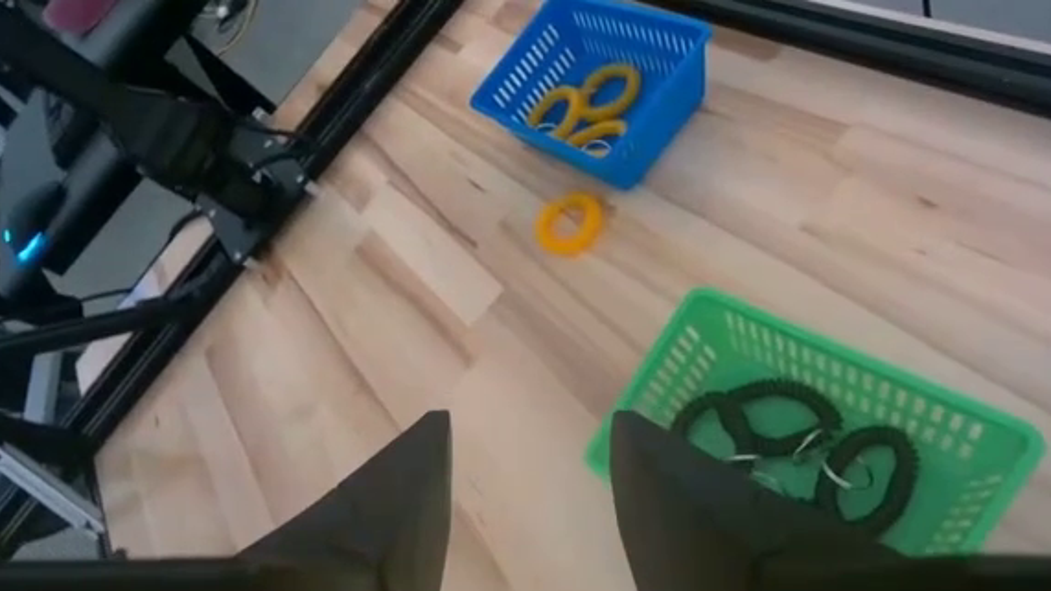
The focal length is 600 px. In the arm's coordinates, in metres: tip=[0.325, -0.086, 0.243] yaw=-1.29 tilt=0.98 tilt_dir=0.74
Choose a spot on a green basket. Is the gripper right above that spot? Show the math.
Green basket: pixel (727, 347)
Spot straight below the gripper: (776, 568)
Error right in the picture ≈ 0.001 m
Error up in the picture ≈ 0.116 m
Picture right, in the arm's axes = (cos(yaw), sin(yaw)) = (cos(-1.29), sin(-1.29)) = (0.277, -0.961)
Picture up, in the arm's axes = (-sin(yaw), cos(yaw)) = (0.961, 0.277)
Move = error right * picture right + error up * picture up = 0.001 * (0.277, -0.961) + 0.116 * (0.961, 0.277) = (0.112, 0.031) m
Target = tip + move = (0.325, -0.086) + (0.112, 0.031) = (0.437, -0.055) m
Length of the move = sqrt(0.112^2 + 0.031^2) = 0.116 m
Lined up (within 0.02 m)? 0.116 >= 0.02, so no
